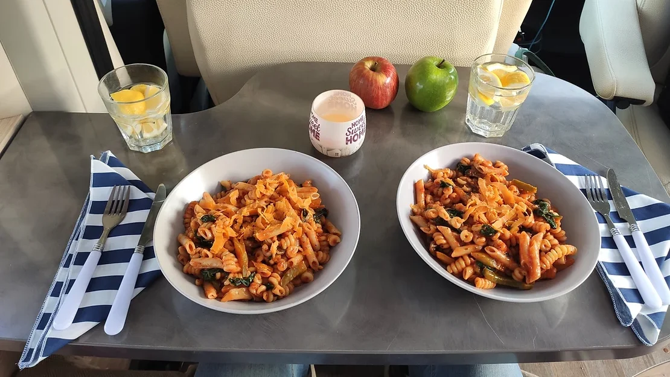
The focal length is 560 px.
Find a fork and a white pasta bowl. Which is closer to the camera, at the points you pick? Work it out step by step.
Fork: at (93, 257), depth ≈ 60.7 cm
White pasta bowl: at (245, 172), depth ≈ 69.7 cm
Comparison: 60.7 < 69.7
Answer: fork
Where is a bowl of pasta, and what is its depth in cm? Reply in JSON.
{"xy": [256, 230], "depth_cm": 62.0}
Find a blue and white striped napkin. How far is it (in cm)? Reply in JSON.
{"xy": [105, 265], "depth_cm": 61.1}
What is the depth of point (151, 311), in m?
0.59
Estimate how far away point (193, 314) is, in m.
0.59
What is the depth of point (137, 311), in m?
0.58
